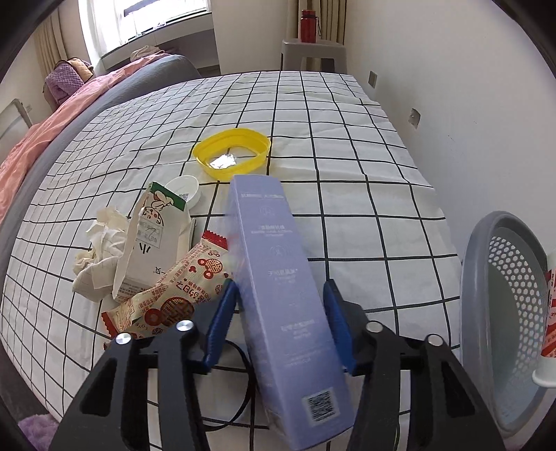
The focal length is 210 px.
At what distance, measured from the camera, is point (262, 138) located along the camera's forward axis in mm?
200

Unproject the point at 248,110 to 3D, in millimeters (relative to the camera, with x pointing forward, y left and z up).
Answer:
(272, 45, 186)

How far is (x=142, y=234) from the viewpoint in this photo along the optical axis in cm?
11.8

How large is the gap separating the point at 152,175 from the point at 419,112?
0.852 m

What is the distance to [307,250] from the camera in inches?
6.05

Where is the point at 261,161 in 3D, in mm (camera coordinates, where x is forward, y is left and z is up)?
(190, 16, 70)

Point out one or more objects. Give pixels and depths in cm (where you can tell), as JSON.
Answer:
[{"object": "basket", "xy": [500, 312]}, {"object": "checked sheet", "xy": [365, 226], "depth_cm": 16.2}, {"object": "red-and-white snack wrapper", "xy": [173, 295], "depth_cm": 10.6}, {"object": "yellow plastic ring", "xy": [232, 152]}, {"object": "tall lilac box", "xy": [271, 236], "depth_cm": 10.6}, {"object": "white lid", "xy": [184, 187], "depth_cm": 18.9}]

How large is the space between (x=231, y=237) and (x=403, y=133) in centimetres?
90.7

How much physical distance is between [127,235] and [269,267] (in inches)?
4.42

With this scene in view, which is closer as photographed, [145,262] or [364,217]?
[145,262]

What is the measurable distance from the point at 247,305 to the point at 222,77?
20.50 inches

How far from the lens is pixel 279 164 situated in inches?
8.02

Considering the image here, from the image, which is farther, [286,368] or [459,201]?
[459,201]

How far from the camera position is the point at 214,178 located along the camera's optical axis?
19.5 cm

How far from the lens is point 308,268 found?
100 millimetres

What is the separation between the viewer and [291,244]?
106 millimetres

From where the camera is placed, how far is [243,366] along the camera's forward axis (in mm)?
113

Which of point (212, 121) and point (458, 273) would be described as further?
point (212, 121)
